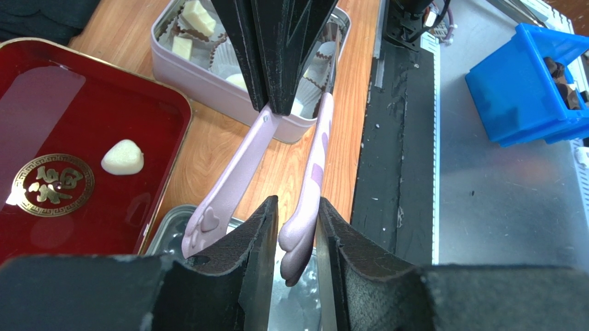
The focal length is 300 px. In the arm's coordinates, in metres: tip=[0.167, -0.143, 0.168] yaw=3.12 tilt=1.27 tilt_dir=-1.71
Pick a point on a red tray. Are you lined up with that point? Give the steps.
Red tray: pixel (78, 105)
Going straight down, the gripper lands at: (297, 206)
Offset right in the picture ~ -0.162 m
Offset up in the picture ~ 0.119 m
Picture right, in the arm's axes = (cos(yaw), sin(yaw)) = (cos(3.12), sin(3.12)) = (-1.000, 0.022)
Picture up, in the arm's axes = (-sin(yaw), cos(yaw)) = (-0.022, -1.000)
Move = offset right * picture right + offset up * picture up = -0.162 * (-1.000, 0.022) + 0.119 * (-0.022, -1.000) = (0.159, -0.123) m
Target = tip + move = (0.167, -0.143) + (0.159, -0.123) = (0.326, -0.266) m
Distance to move = sqrt(0.159**2 + (-0.123)**2) = 0.201 m
Lined up (within 0.02 m)? 0.201 >= 0.02, so no
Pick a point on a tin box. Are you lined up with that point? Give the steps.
Tin box: pixel (207, 88)
Going straight down, the gripper lands at: (297, 206)
Offset right in the picture ~ -0.050 m
Offset up in the picture ~ 0.146 m
Picture right, in the arm's axes = (cos(yaw), sin(yaw)) = (cos(3.12), sin(3.12)) = (-1.000, 0.022)
Picture up, in the arm's axes = (-sin(yaw), cos(yaw)) = (-0.022, -1.000)
Move = offset right * picture right + offset up * picture up = -0.050 * (-1.000, 0.022) + 0.146 * (-0.022, -1.000) = (0.047, -0.147) m
Target = tip + move = (0.167, -0.143) + (0.047, -0.147) = (0.214, -0.290) m
Distance to move = sqrt(0.047**2 + (-0.147)**2) = 0.154 m
Lined up (within 0.02 m)? 0.154 >= 0.02, so no
